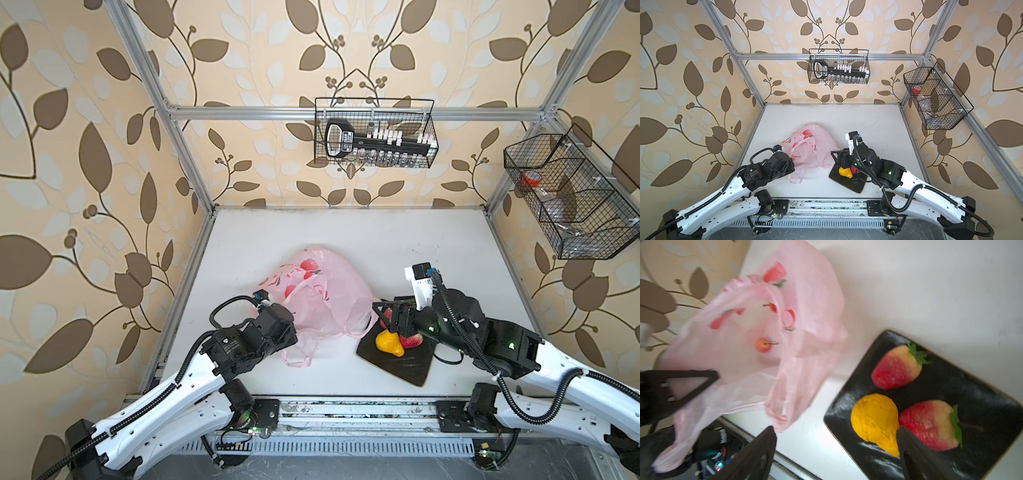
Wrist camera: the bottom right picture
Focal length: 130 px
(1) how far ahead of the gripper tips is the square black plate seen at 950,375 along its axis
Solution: about 9.7 centimeters
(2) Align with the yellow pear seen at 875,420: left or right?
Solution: right
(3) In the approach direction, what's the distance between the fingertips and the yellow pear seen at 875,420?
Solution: about 5.7 centimeters
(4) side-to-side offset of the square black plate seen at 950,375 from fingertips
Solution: right 16.7 centimeters
